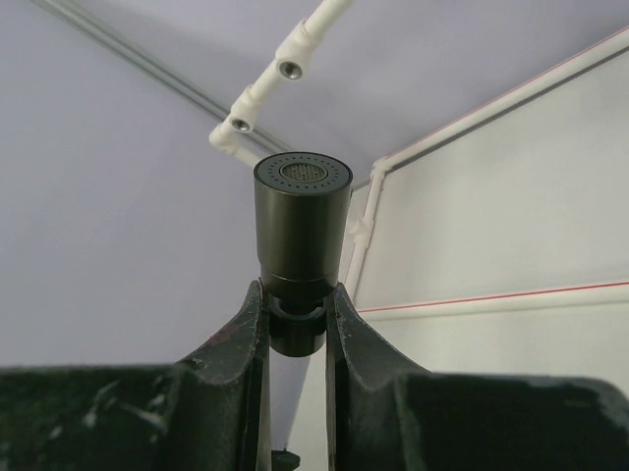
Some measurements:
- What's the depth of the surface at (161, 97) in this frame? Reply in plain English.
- Approximately 33.3 in.
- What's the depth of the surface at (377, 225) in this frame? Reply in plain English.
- Approximately 33.5 in.
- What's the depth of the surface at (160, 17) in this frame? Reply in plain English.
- Approximately 29.5 in.
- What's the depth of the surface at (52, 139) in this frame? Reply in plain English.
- Approximately 27.8 in.
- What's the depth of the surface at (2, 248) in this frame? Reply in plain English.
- Approximately 24.8 in.
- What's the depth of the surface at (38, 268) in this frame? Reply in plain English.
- Approximately 25.6 in.
